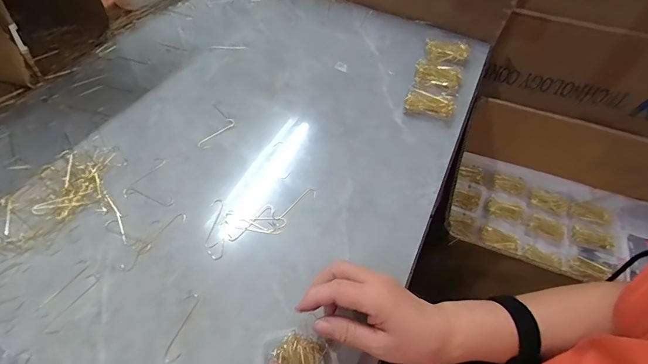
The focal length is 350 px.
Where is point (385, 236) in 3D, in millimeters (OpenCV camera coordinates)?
(73, 65, 417)

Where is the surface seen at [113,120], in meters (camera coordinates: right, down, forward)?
(-0.301, -0.089, 0.506)

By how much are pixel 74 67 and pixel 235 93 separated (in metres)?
0.27

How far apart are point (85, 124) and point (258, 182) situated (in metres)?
0.27

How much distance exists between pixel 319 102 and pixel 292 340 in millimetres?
357

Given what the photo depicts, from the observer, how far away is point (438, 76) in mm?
590

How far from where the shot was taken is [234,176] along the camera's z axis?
0.46 metres

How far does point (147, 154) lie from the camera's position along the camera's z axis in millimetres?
472

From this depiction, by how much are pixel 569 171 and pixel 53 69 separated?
97.0 centimetres

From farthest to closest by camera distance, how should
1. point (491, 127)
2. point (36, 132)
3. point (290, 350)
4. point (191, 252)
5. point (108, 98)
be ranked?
1. point (491, 127)
2. point (108, 98)
3. point (36, 132)
4. point (191, 252)
5. point (290, 350)

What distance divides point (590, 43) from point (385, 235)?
23.72 inches

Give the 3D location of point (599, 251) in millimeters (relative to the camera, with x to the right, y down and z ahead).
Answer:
(545, 137, 698)

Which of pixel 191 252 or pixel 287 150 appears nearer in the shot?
pixel 191 252

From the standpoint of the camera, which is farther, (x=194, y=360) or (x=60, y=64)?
(x=60, y=64)

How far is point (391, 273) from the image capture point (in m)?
0.39

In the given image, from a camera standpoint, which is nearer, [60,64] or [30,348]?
[30,348]

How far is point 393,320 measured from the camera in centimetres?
29.5

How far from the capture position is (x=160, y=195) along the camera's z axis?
43.6cm

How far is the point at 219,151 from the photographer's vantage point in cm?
48.4

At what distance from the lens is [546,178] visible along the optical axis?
77.2 centimetres

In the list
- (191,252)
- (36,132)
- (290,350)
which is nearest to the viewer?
(290,350)

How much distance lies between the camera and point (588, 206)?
75.0cm

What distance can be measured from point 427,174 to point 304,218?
0.18 m
